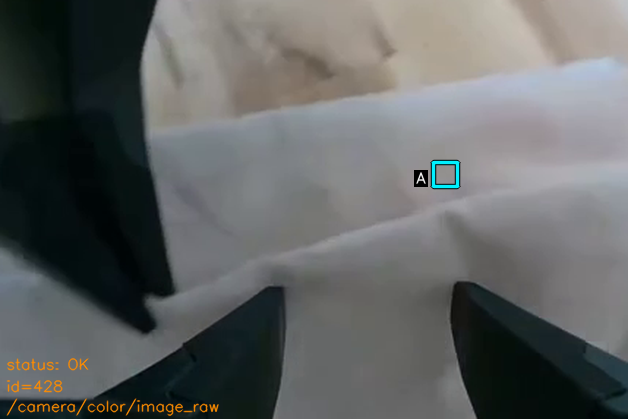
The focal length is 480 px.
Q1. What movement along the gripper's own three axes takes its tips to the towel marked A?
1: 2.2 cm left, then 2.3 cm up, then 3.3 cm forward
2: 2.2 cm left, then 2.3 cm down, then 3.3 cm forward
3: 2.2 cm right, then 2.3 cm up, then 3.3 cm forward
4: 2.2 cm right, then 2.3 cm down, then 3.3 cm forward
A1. 3

